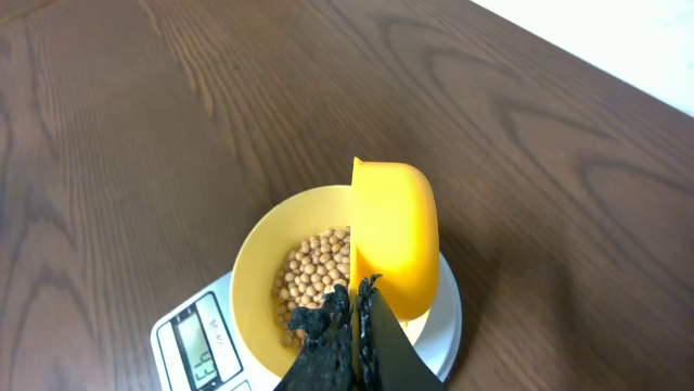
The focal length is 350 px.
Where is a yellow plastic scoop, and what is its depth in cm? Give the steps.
Position in the image: (394, 206)
Edge pixels: (351, 240), (437, 240)
Apparent size = 437 - 351 = 86 px
Real size ≈ 3.1 cm
Distance from the camera = focal length × real size / apparent size = 350 × 3.1 / 86 = 12.6 cm
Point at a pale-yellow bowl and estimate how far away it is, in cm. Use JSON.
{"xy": [311, 212], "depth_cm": 24.3}
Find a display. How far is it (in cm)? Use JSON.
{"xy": [203, 370], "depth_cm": 25.1}
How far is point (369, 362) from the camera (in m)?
0.064
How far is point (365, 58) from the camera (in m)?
0.419
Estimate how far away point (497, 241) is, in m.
0.280
